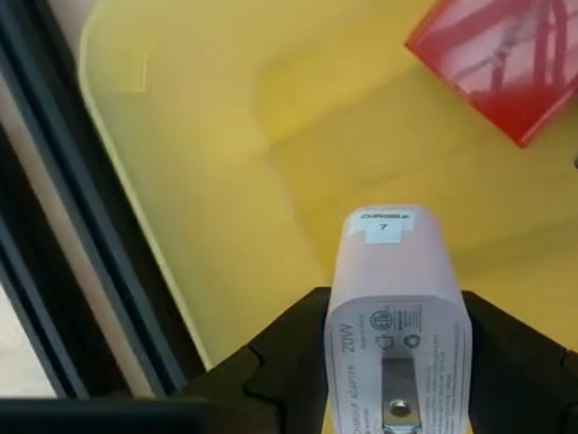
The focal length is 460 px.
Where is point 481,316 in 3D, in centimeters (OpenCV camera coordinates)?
(3.7, 1.9, 8.5)

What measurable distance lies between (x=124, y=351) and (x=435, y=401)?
0.592ft

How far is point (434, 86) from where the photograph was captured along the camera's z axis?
0.494ft

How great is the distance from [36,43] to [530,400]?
21.2 centimetres

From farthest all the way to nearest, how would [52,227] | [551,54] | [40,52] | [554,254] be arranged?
[52,227], [40,52], [554,254], [551,54]

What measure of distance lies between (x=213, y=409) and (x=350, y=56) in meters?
0.14

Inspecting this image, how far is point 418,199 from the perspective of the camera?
0.16 metres

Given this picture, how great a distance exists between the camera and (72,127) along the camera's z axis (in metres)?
0.20

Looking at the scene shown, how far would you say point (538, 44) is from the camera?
111 mm

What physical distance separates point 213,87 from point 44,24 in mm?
78

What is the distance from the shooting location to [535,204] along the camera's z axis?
0.469ft

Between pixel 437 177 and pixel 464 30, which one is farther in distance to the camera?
pixel 437 177

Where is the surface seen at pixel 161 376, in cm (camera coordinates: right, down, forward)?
(-5.3, 6.8, 20.2)

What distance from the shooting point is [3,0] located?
0.20 m

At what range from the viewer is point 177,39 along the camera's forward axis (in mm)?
187

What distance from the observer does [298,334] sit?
8.0 centimetres

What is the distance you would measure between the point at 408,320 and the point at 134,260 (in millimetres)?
144

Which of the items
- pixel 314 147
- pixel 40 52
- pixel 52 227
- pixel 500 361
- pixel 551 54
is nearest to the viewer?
pixel 500 361

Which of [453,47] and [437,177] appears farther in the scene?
[437,177]

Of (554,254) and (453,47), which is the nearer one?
(453,47)

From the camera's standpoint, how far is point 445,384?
0.270 ft

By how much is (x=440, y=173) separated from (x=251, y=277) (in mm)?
86

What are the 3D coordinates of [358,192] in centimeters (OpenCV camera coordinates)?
(2.6, -0.9, 16.7)
